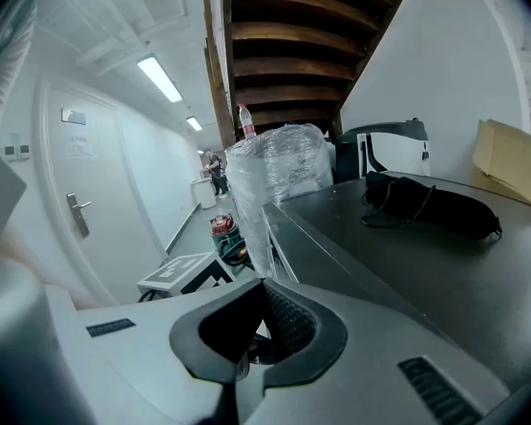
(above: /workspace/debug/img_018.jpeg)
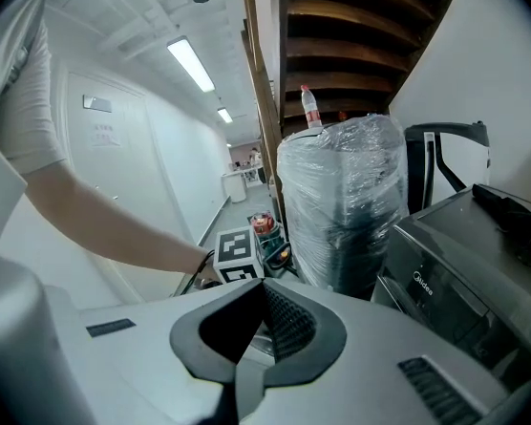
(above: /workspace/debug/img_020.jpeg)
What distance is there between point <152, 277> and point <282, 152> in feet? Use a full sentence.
The segment joining point <152, 277> and point <282, 152> has a length of 4.4 ft.
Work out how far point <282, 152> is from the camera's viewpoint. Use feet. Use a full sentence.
In camera coordinates, point <282, 152> has a depth of 2.5 ft.
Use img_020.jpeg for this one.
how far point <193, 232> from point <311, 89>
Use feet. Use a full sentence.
The distance separating point <193, 232> and point <311, 89> is roughly 6.5 ft.
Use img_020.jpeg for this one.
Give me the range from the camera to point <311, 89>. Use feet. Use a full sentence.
Point <311, 89> is at a depth of 2.8 ft.
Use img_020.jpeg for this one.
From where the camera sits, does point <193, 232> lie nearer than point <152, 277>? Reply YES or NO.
NO
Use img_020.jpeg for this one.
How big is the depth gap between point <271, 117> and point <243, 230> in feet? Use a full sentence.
The offset in depth of point <271, 117> relative to point <243, 230> is 2.9 ft.
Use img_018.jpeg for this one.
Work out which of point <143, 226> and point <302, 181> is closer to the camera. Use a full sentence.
Depth-wise, of point <143, 226> and point <302, 181>, the nearer is point <302, 181>.
